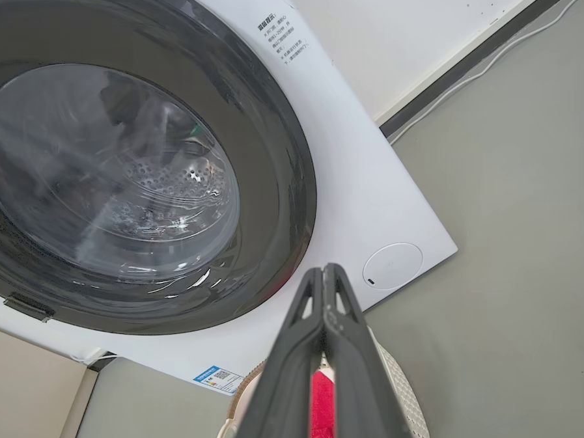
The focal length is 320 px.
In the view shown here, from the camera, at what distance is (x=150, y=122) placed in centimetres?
38.0

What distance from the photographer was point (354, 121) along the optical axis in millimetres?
380

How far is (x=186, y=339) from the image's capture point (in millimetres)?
583

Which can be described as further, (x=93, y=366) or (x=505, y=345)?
(x=93, y=366)

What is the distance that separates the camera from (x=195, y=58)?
0.959ft

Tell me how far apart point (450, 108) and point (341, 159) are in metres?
0.52

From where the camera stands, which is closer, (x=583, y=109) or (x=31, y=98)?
(x=31, y=98)

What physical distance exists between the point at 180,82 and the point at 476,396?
52.1cm

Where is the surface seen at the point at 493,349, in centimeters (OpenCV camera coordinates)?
(28.3, 18.4, 41.9)

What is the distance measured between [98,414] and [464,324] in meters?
1.29

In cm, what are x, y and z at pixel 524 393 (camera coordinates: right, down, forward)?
(29.1, 22.0, 36.6)

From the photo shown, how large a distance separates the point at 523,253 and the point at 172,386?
0.94 m

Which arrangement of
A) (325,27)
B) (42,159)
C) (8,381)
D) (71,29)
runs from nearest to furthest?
(71,29) → (42,159) → (325,27) → (8,381)

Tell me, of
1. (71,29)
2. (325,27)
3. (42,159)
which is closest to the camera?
(71,29)

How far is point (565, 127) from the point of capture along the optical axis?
0.51 metres

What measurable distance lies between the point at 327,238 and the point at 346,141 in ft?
0.51

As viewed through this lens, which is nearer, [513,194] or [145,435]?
[513,194]

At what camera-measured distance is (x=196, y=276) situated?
1.609ft

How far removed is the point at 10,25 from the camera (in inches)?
10.90

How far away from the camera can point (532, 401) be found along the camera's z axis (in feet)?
1.17

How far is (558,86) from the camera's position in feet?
1.86

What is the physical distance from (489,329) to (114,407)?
3.908ft

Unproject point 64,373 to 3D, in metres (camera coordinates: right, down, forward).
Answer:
(-0.828, 0.566, 1.194)
